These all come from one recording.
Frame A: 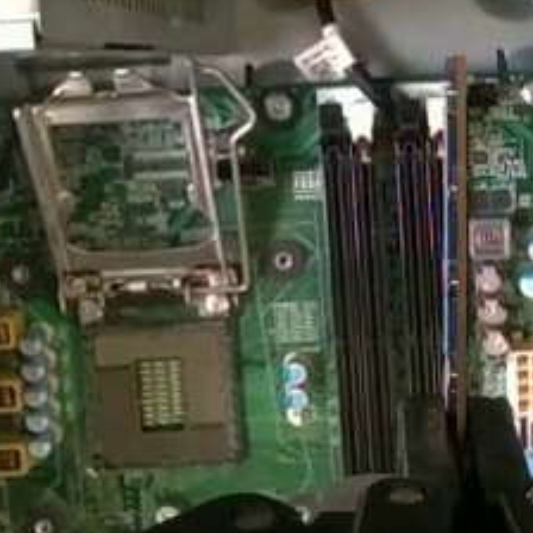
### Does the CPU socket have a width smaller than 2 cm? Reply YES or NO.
NO

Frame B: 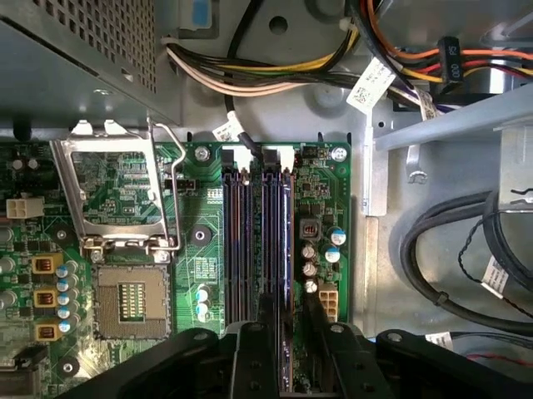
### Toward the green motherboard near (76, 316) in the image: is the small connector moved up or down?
down

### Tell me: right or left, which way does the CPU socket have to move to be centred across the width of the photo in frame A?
right

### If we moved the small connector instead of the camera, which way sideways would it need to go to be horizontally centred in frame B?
right

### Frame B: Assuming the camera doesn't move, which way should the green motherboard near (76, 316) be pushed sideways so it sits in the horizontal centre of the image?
right

